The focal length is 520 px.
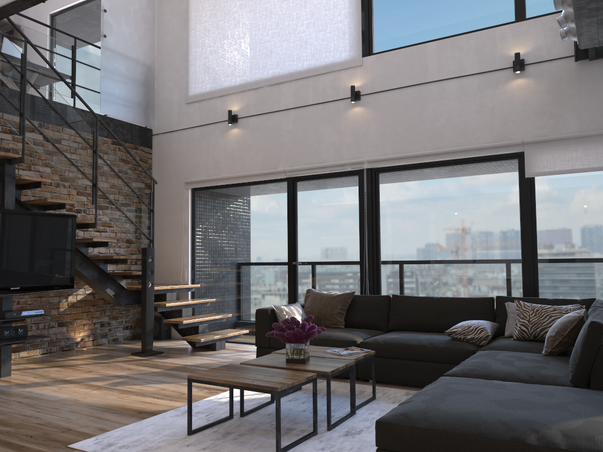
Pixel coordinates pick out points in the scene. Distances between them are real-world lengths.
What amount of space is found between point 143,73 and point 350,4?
3104mm

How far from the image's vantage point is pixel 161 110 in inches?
292

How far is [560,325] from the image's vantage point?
3506 millimetres

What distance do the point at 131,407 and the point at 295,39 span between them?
15.0 feet

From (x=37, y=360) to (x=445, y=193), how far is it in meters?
4.66

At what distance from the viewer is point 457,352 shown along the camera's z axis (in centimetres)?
398

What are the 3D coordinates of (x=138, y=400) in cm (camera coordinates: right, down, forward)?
(-121, 124, 388)

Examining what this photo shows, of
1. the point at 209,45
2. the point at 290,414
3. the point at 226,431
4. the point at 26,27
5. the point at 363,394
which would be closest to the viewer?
the point at 226,431

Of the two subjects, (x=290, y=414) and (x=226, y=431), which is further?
(x=290, y=414)

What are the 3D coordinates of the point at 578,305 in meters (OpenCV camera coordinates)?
(2.22, 0.57, 4.18)

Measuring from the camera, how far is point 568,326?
3.44m

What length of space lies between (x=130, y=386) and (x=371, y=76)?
4.00 meters

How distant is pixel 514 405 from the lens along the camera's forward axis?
224 cm

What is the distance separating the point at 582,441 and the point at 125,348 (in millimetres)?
5510

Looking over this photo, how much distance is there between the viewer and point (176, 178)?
23.6ft

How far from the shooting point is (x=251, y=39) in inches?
261

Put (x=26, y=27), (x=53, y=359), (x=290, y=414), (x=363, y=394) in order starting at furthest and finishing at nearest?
1. (x=26, y=27)
2. (x=53, y=359)
3. (x=363, y=394)
4. (x=290, y=414)

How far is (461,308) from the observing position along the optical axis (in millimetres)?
4680

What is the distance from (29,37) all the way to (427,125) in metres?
4.63

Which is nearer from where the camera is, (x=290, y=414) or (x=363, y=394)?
(x=290, y=414)

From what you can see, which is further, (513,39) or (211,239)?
(211,239)

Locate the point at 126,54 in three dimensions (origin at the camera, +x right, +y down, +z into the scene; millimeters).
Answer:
(-2365, -2426, 7048)

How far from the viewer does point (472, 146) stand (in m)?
5.15
